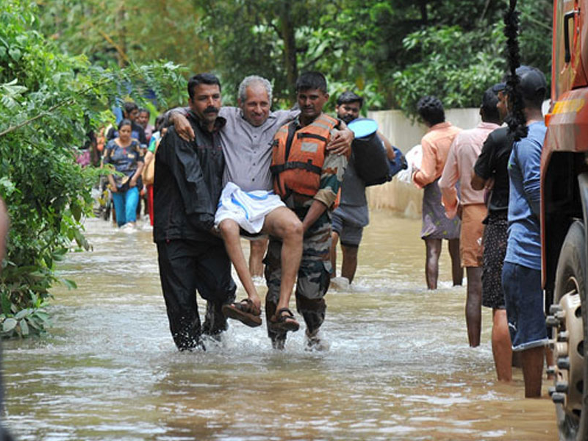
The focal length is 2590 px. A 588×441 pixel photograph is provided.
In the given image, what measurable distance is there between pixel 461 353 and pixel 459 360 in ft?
1.76

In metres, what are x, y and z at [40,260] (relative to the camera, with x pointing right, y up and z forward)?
(-1.87, -0.29, 18.99)

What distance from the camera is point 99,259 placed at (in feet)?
99.6

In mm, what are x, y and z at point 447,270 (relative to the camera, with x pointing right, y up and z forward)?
(1644, -540, 27753)

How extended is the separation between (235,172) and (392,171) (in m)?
7.79

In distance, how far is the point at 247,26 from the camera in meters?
50.3

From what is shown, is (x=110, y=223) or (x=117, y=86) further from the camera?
(x=110, y=223)

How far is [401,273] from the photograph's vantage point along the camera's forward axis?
1073 inches

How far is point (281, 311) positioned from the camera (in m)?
16.5

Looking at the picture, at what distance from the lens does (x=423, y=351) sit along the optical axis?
1729 cm

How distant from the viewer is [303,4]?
48.2m

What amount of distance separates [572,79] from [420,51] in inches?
1410

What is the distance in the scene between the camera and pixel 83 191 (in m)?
18.0

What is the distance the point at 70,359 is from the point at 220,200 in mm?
1402

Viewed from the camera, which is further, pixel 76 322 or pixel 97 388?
pixel 76 322

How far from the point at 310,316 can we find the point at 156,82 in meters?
1.91

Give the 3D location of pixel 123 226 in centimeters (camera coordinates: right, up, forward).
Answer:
(-259, -10, 3940)

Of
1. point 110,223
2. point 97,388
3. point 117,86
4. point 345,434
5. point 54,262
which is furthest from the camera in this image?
point 110,223

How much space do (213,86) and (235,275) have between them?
10.1 metres

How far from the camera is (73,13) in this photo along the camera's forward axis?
72.3 metres

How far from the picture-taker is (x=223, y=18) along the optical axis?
50.6 meters

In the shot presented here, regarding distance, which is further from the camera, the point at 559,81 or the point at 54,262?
the point at 54,262

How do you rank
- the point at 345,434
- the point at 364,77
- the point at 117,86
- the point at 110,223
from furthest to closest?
the point at 364,77, the point at 110,223, the point at 117,86, the point at 345,434
